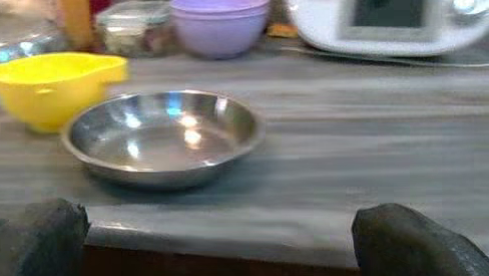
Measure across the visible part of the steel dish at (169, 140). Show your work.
Physical size ≈ 15.4 cm
Edges: (67, 148), (263, 133)
Size in the image = √((263 − 67)² + (148 − 133)²) = 197 px
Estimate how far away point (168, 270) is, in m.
0.278
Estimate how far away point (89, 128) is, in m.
0.340
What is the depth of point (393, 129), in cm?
40.1
